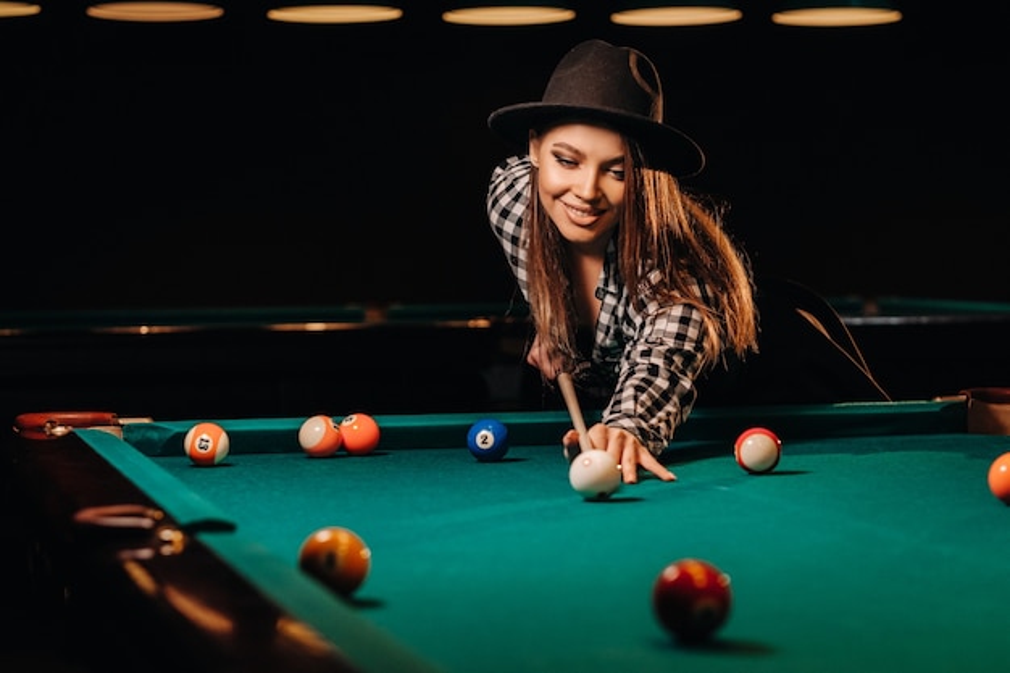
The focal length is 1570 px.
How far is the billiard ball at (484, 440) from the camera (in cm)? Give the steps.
Edge pixels: (487, 419), (487, 462)
Real size ≈ 8.1 cm
Size in pixels = 462 - 419 = 43 px
Depth = focal length * real size / size in pixels = 1570 * 8.1 / 43 = 295.7 cm
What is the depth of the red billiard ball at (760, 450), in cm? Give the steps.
Edge pixels: (733, 450), (781, 450)
Real size ≈ 8.5 cm
Size in pixels = 781 - 733 = 48 px
Depth = focal length * real size / size in pixels = 1570 * 8.5 / 48 = 278.0 cm
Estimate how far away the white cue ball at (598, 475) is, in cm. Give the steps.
Edge pixels: (568, 474), (621, 474)
Real size ≈ 8.3 cm
Size in pixels = 621 - 568 = 53 px
Depth = focal length * real size / size in pixels = 1570 * 8.3 / 53 = 245.9 cm
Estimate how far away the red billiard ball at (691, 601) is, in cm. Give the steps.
Edge pixels: (691, 558), (691, 643)
Real size ≈ 8.4 cm
Size in pixels = 643 - 558 = 85 px
Depth = focal length * real size / size in pixels = 1570 * 8.4 / 85 = 155.2 cm
